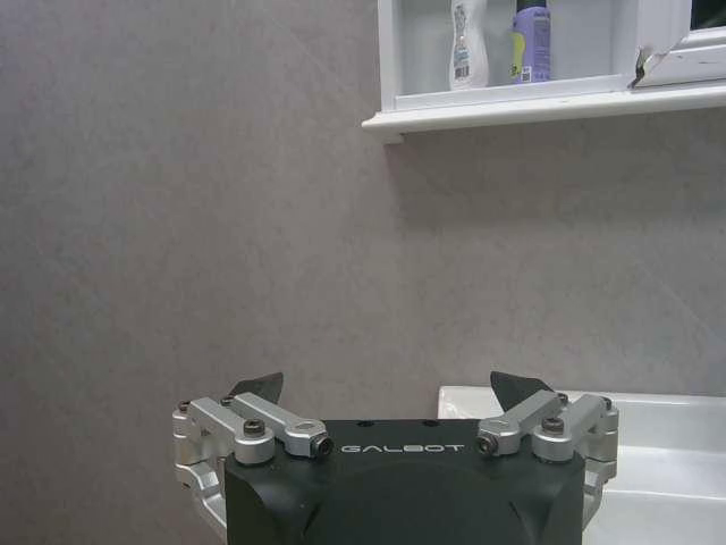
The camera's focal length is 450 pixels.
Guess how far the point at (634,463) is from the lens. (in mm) 573 millimetres from the camera.
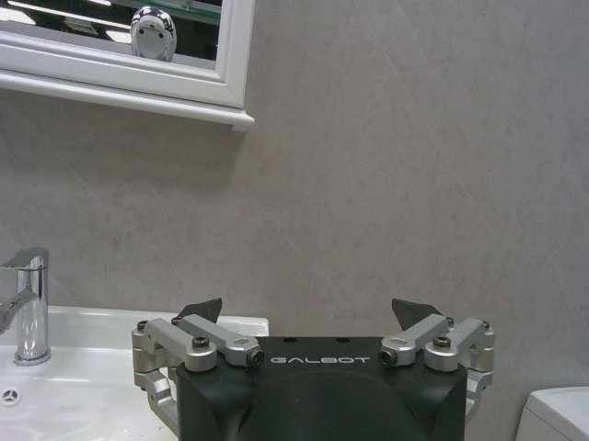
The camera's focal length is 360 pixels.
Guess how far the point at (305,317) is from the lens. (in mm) 761 millimetres from the camera.
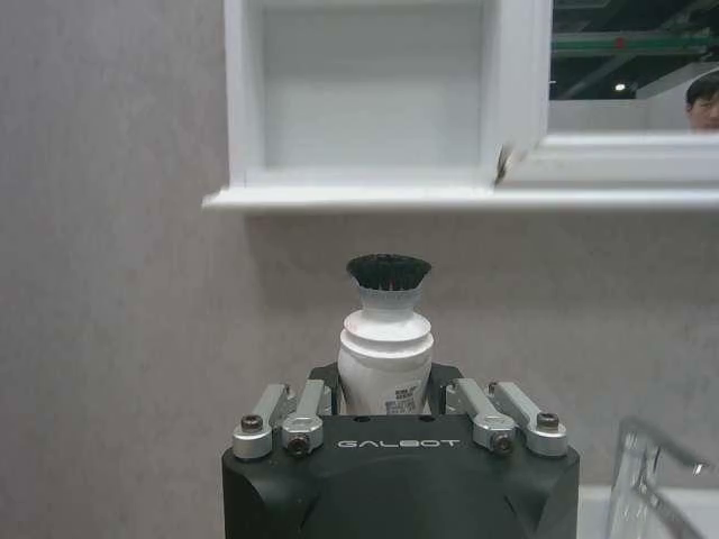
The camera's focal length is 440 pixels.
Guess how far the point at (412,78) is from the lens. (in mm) 539 millimetres from the camera.
